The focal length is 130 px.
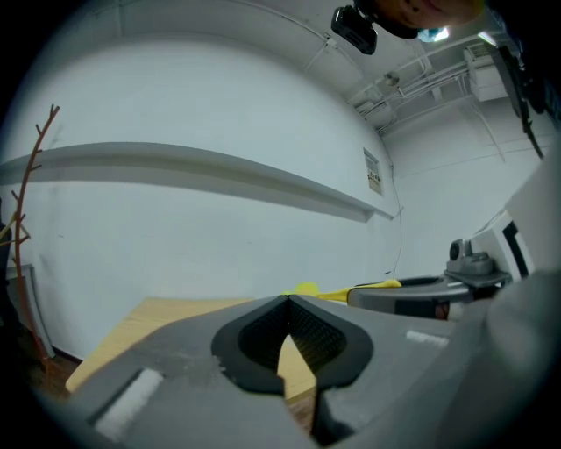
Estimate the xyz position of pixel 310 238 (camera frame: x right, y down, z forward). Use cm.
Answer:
(21.7, 8.6, 97.9)

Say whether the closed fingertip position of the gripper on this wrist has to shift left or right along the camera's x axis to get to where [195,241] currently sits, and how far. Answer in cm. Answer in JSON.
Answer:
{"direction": "left", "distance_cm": 45.4}

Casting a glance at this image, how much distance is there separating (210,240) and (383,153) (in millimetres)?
2718

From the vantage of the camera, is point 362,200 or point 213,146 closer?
point 213,146

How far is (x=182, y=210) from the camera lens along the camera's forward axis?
58.8 centimetres

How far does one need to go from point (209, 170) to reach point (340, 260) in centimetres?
122.9

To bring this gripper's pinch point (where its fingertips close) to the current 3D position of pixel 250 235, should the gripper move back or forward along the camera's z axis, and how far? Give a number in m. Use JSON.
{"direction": "forward", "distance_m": 0.649}

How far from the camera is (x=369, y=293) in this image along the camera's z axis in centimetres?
10.7

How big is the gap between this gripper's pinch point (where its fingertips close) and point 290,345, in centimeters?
37.3

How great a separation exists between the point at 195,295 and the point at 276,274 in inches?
19.27

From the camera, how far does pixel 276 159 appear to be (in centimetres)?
70.0

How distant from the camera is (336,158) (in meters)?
0.985

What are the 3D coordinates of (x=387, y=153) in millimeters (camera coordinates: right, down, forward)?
(1818, -1292, 1760)

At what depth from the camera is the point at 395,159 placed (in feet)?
5.380

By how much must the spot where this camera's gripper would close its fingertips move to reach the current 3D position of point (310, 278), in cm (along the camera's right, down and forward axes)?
(21.1, 33.2, 84.5)

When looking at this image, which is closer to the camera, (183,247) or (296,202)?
(183,247)

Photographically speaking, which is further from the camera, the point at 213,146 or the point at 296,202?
the point at 296,202

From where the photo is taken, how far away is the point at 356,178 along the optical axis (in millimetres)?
1118

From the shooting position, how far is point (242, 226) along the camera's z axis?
73.9 cm

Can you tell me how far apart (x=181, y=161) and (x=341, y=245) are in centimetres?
134.7

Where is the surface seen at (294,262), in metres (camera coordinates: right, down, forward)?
(0.085, 0.242, 0.893)

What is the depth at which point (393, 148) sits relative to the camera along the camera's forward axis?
1.654 m

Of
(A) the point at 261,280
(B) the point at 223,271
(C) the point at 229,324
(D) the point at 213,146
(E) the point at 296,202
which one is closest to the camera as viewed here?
(C) the point at 229,324

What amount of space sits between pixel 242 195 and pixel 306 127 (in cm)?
71.1

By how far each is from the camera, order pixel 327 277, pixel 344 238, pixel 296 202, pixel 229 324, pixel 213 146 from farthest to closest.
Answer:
pixel 344 238 > pixel 327 277 > pixel 296 202 > pixel 213 146 > pixel 229 324

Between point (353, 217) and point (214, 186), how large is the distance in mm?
1296

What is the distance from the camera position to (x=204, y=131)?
513 mm
